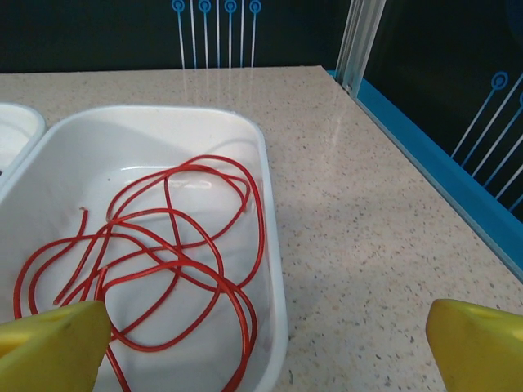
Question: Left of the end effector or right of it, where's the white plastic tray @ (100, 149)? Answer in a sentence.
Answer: To bring the tool in line with the white plastic tray @ (100, 149), nudge it left.

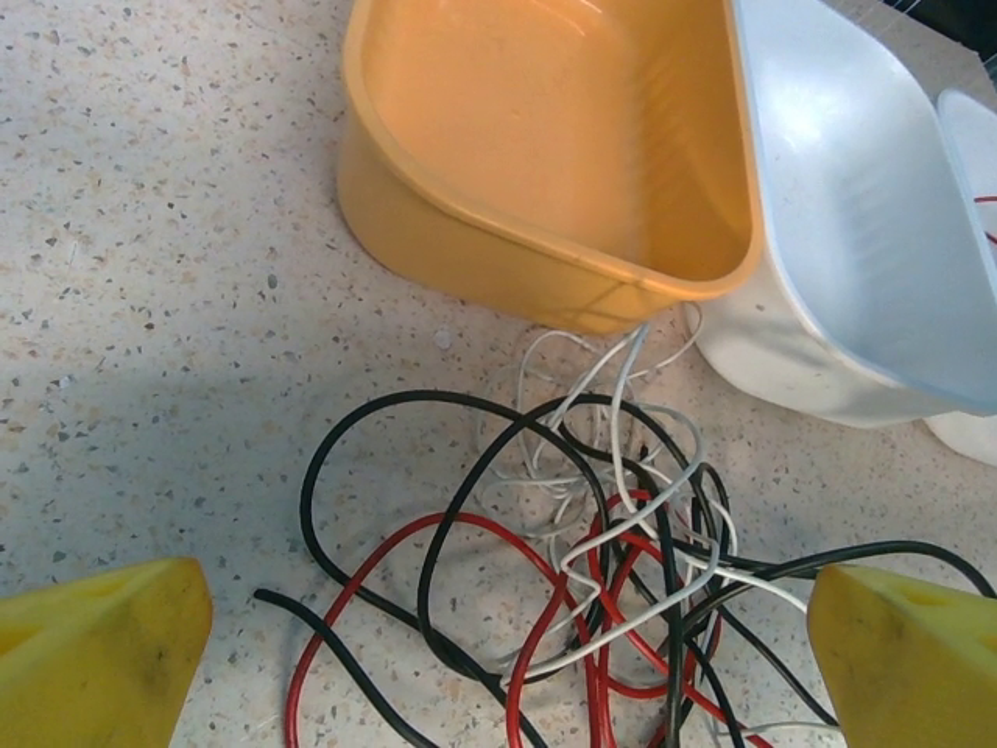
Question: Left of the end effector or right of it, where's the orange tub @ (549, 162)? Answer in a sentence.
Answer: To bring the tool in line with the orange tub @ (549, 162), nudge it right.

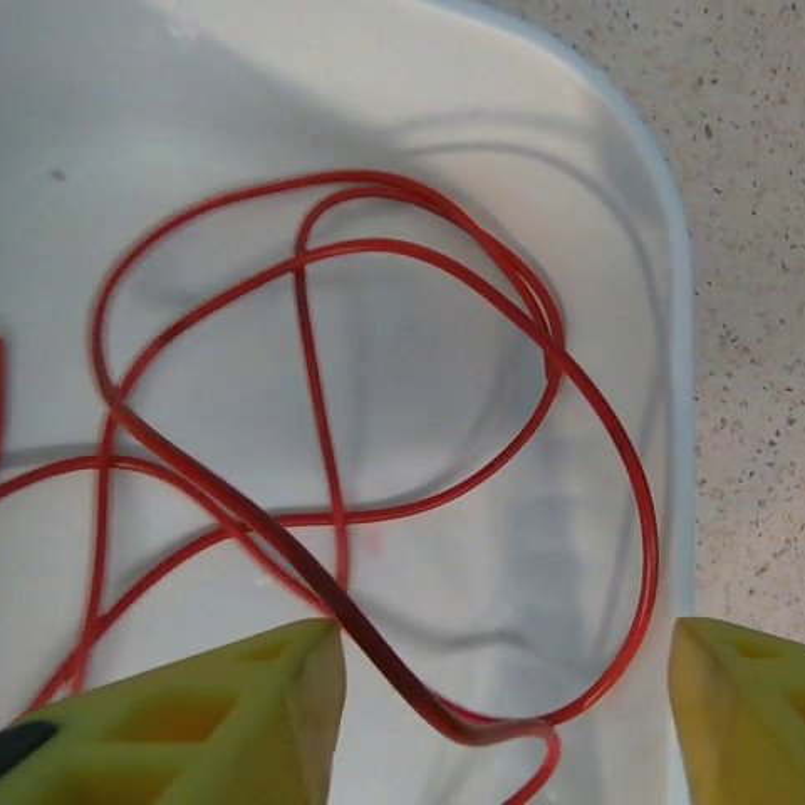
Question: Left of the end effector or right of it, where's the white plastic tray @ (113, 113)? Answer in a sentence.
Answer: To bring the tool in line with the white plastic tray @ (113, 113), nudge it left.

